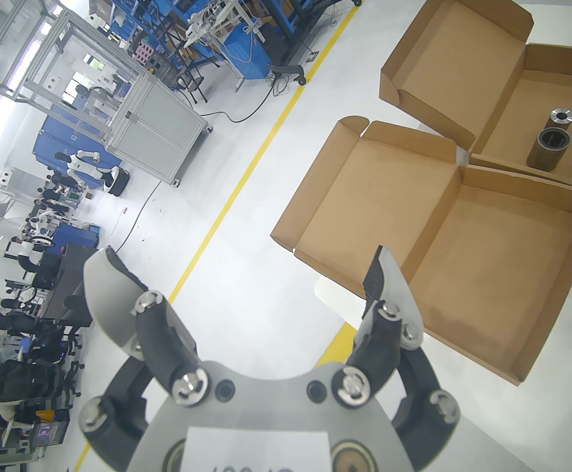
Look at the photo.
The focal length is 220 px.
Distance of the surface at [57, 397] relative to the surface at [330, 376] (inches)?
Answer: 149.1 inches
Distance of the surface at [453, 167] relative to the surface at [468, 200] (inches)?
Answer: 3.2 inches
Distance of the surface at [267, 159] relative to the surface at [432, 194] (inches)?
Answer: 61.9 inches
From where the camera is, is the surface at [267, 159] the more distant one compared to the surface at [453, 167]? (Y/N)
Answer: Y
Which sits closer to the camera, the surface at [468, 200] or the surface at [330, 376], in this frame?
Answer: the surface at [330, 376]
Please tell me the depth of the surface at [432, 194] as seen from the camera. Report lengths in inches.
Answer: 15.6 inches
